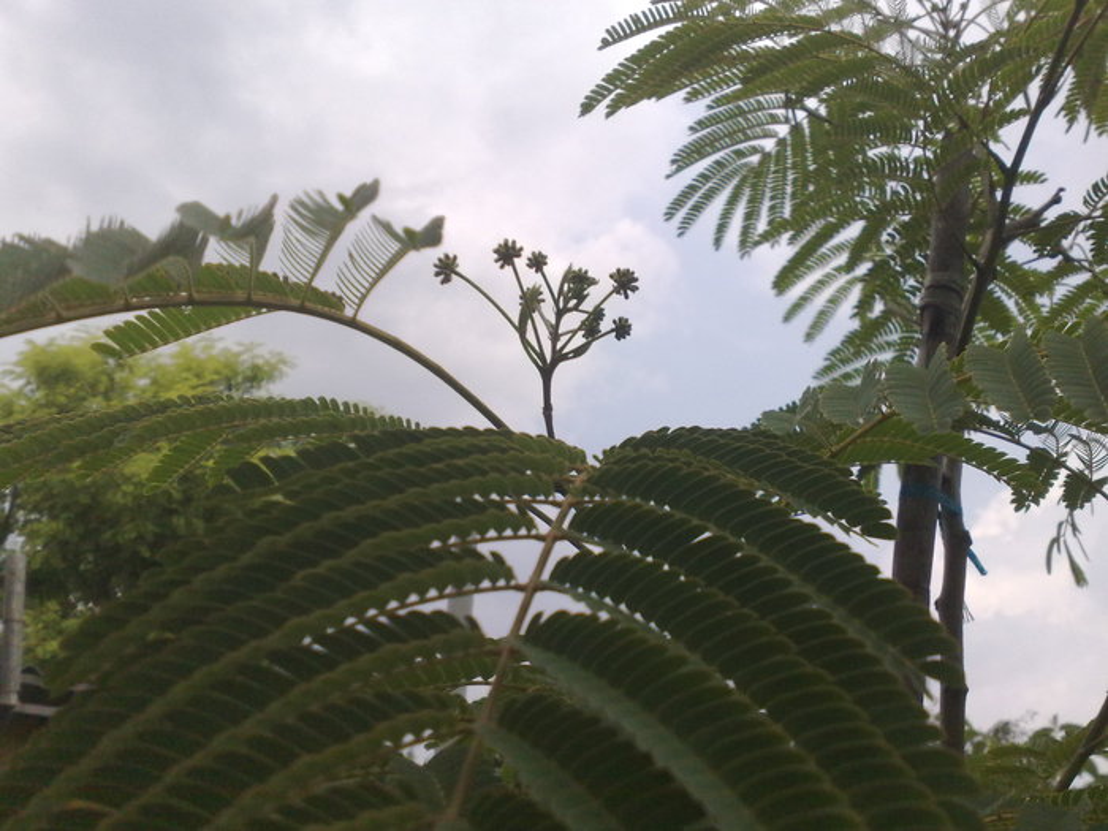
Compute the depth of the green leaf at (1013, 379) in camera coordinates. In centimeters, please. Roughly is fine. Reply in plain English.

The green leaf at (1013, 379) lies at roughly 87 cm from the camera.

